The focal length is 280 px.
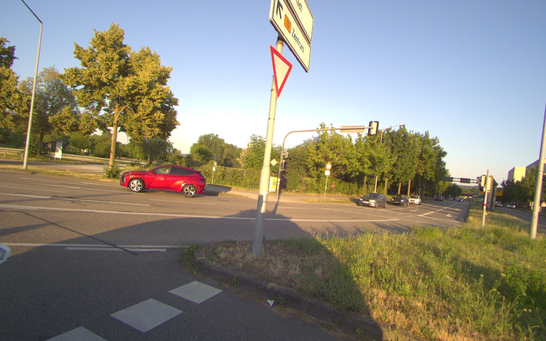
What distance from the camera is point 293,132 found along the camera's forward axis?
72.1 ft

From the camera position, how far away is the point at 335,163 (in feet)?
113

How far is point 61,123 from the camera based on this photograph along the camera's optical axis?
1907cm

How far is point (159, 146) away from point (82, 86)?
94.2ft

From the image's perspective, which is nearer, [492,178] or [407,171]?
[492,178]

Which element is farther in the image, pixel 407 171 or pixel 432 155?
pixel 432 155

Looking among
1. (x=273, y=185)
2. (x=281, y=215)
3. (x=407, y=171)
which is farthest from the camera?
(x=407, y=171)

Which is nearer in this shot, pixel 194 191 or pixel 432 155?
pixel 194 191

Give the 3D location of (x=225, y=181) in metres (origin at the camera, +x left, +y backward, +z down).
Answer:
(5.26, -30.48, 0.37)

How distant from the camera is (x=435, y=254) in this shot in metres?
6.35

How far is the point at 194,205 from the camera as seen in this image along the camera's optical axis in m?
12.5

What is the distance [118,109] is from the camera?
20.5 metres

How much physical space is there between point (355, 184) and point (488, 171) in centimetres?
2960

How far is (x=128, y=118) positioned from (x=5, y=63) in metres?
10.8

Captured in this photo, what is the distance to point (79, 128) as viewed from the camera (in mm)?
19329

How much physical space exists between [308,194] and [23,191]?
84.6 ft

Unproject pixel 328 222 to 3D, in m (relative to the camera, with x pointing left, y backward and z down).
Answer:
(-2.25, -11.74, 1.81)

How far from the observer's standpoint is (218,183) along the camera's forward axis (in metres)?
28.6

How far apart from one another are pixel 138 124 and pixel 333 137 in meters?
21.5

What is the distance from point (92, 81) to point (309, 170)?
2627cm

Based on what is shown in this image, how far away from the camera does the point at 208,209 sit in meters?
11.5

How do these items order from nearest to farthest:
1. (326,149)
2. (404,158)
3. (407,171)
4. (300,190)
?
(326,149), (300,190), (404,158), (407,171)

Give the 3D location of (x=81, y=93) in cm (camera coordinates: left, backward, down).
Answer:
(1290, -1877, -546)
